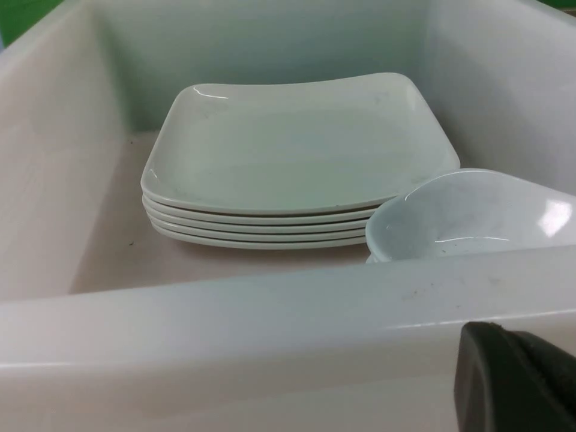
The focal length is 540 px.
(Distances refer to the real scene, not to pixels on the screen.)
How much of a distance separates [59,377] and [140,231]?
1.036ft

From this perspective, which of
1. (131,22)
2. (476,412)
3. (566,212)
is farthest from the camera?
(131,22)

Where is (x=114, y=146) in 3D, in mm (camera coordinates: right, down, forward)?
(-170, -69, 539)

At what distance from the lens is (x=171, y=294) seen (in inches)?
5.53

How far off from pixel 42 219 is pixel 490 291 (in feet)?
1.012

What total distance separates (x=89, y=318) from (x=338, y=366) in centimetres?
6.3

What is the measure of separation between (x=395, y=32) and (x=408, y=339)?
0.499 metres

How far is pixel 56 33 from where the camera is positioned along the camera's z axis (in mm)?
428

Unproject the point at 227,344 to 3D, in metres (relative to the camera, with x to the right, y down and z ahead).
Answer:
(-0.014, 0.030, 0.128)

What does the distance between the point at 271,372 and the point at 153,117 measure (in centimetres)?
51.2

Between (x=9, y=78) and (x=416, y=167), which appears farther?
(x=416, y=167)

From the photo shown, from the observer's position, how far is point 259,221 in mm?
364

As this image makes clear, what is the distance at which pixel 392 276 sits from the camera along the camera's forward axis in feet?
0.468

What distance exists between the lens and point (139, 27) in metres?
0.551

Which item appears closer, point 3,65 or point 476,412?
point 476,412

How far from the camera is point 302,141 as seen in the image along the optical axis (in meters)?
0.482

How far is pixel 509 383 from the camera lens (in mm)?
91

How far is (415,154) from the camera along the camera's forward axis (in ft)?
1.454

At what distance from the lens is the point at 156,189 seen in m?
0.393

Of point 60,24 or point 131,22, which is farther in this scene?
point 131,22

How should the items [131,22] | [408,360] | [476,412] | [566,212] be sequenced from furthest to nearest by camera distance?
[131,22] → [566,212] → [408,360] → [476,412]

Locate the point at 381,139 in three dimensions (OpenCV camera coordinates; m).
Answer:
(0.082, -0.067, 0.476)

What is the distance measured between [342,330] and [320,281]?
0.055ft
